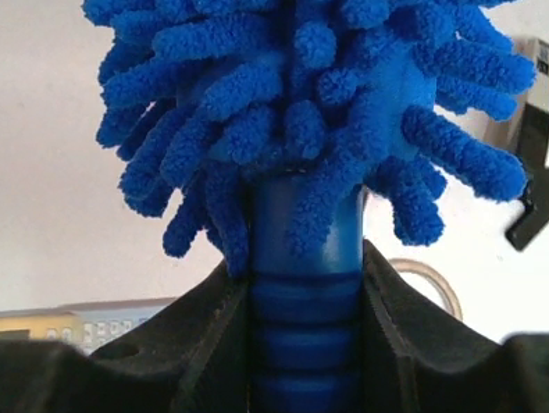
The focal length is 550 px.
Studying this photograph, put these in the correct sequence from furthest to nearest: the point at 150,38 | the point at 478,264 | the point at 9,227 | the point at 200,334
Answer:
the point at 478,264 > the point at 9,227 > the point at 150,38 > the point at 200,334

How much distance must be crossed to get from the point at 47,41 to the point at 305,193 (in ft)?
1.34

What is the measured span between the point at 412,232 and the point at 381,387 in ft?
0.10

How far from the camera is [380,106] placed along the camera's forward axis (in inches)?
3.92

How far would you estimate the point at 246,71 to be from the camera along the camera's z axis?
10.2cm

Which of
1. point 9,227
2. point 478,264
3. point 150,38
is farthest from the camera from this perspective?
point 478,264

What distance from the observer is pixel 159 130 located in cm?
11.4

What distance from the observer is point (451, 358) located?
7.1 cm

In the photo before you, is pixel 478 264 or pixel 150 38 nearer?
pixel 150 38

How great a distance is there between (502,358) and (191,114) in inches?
3.34

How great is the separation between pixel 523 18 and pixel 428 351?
52.6cm

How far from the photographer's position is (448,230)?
454 millimetres

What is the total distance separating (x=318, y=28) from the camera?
9.8cm

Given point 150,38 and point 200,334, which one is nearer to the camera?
point 200,334

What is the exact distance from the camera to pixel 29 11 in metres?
0.45

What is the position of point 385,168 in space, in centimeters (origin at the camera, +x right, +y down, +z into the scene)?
(2.2, -0.7, 10.6)

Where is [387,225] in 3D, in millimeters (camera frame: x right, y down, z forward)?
(93, 16, 447)

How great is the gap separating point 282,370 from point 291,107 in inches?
2.05

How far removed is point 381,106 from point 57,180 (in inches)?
14.69

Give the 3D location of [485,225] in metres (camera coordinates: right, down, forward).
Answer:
(0.182, 0.017, 0.459)

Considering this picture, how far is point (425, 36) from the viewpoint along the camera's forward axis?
0.321ft

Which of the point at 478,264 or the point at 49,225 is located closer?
the point at 49,225

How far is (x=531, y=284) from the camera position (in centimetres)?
45.3
